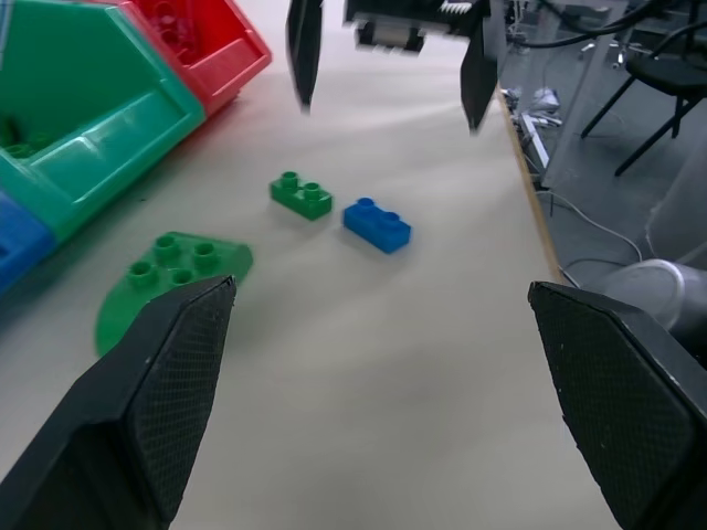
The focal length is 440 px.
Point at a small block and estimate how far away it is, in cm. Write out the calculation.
Location: (381, 226)
Edge pixels: (367, 240), (386, 211)
Size in pixels = sqrt((386 - 367)^2 + (240 - 211)^2) = 35 px
Real size ≈ 1.6 cm
Depth = focal length * real size / size in pixels = 440 * 1.6 / 35 = 20.1 cm
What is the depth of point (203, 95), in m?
0.24
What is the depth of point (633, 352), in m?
0.07
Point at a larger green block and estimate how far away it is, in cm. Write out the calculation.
Location: (180, 258)
Edge pixels: (99, 313), (231, 242)
Size in pixels = sqrt((231 - 99)^2 + (313 - 242)^2) = 150 px
Real size ≈ 5.2 cm
Depth = focal length * real size / size in pixels = 440 * 5.2 / 150 = 15.3 cm
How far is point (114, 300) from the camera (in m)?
0.14
